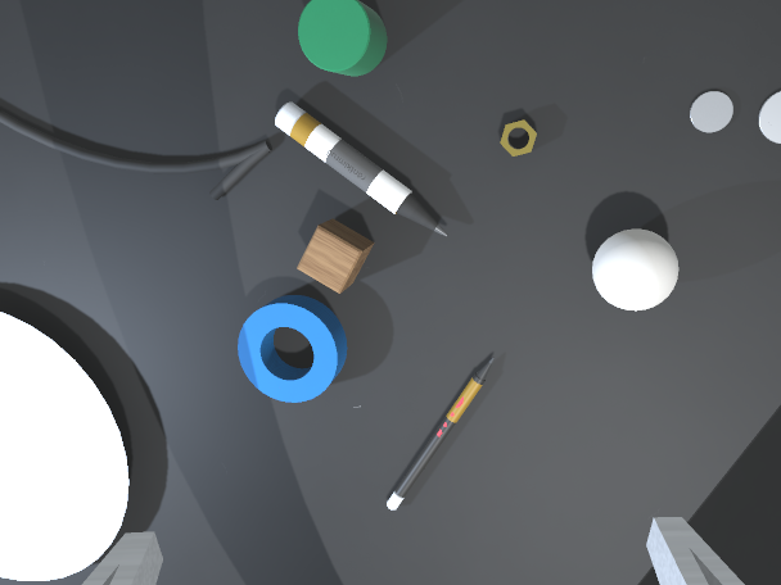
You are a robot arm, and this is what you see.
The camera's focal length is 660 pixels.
For a straight-on approach to the surface at (145, 53), shift the end effector 0.137m left and 0.014m up.
The axial distance from the jaws to the pen located at (438, 436) is 0.213m.
Centering the tool tip on the pen located at (438, 436) calls for a sideways translation of 0.022m right.
